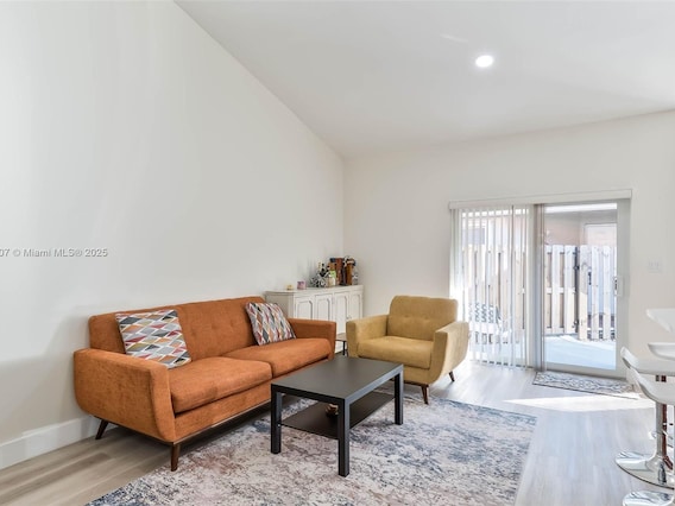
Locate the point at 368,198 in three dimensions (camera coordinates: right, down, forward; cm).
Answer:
(44, -75, 567)

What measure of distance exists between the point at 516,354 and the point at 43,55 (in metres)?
5.10

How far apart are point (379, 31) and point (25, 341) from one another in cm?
349

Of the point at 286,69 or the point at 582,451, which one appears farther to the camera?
the point at 286,69

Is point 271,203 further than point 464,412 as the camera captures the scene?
Yes

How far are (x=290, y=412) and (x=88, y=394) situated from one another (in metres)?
1.46

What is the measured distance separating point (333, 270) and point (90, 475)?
346 cm

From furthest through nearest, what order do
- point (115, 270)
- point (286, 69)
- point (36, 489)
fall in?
point (286, 69), point (115, 270), point (36, 489)

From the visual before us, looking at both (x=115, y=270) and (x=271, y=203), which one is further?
(x=271, y=203)

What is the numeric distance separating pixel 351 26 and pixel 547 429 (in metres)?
3.53

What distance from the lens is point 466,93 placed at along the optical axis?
4.05 metres

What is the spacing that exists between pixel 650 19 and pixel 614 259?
226 centimetres

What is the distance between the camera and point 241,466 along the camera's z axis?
2454 mm

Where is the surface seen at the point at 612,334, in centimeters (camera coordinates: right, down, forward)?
(287, 85, 426)

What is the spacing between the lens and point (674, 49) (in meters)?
3.14

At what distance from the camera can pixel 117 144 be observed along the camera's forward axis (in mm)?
3124

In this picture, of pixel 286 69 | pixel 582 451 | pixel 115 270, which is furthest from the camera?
pixel 286 69

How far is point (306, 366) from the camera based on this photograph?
142 inches

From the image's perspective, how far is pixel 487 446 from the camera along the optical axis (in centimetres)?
272

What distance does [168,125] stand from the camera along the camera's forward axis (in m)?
3.51

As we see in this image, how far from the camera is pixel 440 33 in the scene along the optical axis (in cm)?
334

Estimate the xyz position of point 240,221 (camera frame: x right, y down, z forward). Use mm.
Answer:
(-1012, -329, 4236)

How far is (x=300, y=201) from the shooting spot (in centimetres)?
508
